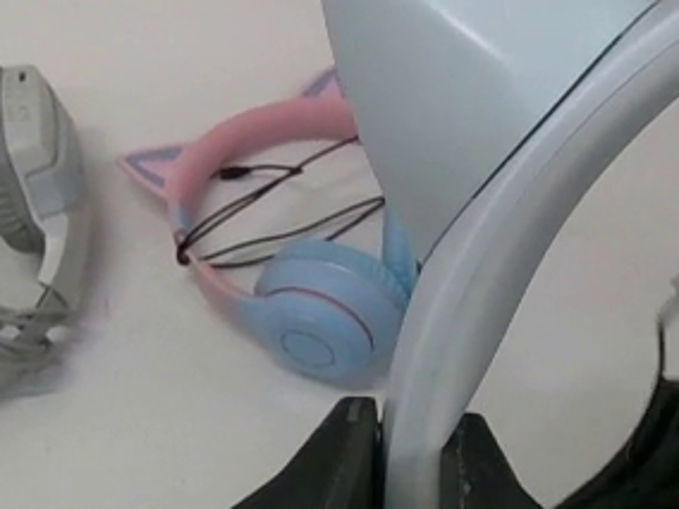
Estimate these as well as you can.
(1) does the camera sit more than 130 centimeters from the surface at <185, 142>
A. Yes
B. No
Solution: B
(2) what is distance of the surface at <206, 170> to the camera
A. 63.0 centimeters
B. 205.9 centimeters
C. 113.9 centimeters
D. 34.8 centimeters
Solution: A
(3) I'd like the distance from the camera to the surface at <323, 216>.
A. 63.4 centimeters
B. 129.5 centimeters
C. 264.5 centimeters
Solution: A
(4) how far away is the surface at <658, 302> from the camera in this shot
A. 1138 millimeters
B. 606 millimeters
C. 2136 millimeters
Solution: B
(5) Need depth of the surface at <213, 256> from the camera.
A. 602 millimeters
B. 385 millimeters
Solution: A
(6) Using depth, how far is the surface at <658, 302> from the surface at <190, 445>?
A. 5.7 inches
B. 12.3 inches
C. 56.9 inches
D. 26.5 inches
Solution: B
